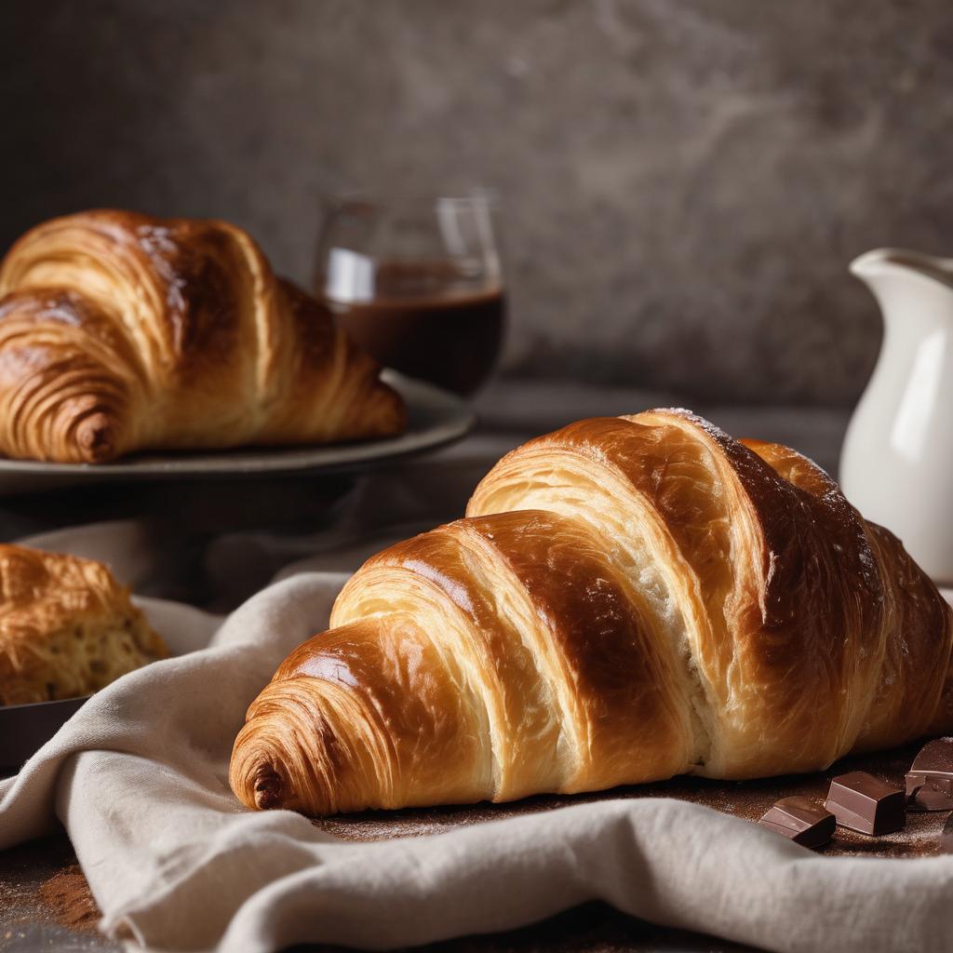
### How wide do my fingers need to spread to hold the glass cup of coffee located at (418, 282)?
8 centimeters

### For this photo, is the chocolate chunk located at (866, 803) or the glass cup of coffee located at (418, 282) closer to the camera?
The chocolate chunk

### The chocolate chunk located at (866, 803), length end to end?
2 centimeters

